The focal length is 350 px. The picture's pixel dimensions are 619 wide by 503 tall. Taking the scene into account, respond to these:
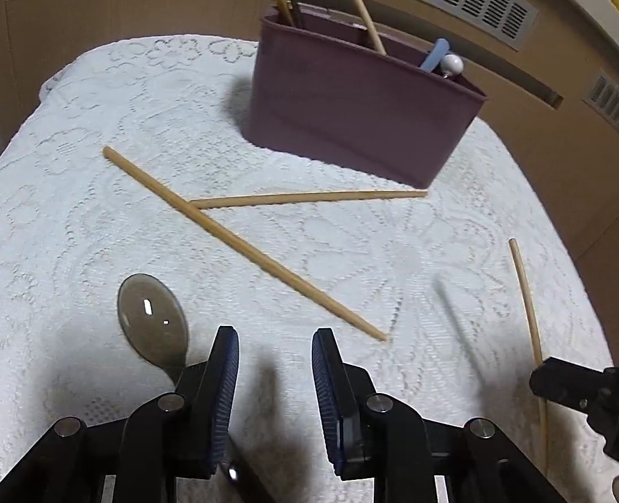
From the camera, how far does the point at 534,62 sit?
40.5cm

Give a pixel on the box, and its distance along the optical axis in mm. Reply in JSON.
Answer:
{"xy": [356, 128], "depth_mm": 264}

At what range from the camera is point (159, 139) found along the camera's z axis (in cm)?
25.0

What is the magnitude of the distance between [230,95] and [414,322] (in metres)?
0.27

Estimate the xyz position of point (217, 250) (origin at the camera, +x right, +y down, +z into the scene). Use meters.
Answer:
(-0.056, 0.000, 0.205)

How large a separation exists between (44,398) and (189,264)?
4.45 inches

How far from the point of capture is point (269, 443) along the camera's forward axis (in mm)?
147

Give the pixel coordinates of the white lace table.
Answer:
(46,179)

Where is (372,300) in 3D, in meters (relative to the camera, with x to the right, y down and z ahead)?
(0.040, 0.031, 0.217)

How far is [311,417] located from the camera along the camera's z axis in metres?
0.16

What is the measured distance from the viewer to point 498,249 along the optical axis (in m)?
0.29

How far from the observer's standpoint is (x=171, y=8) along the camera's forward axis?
0.32m

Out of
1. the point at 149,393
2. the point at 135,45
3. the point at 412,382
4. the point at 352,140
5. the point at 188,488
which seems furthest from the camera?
the point at 135,45

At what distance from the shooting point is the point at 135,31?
0.33 metres

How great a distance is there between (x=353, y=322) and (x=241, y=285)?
0.07 m

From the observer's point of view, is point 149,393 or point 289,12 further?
point 289,12

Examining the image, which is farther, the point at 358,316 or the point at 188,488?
the point at 358,316

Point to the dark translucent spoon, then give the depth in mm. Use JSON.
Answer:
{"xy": [153, 321], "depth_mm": 149}

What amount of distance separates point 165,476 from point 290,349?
13.0 centimetres

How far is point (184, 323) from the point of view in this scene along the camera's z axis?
15.9 centimetres
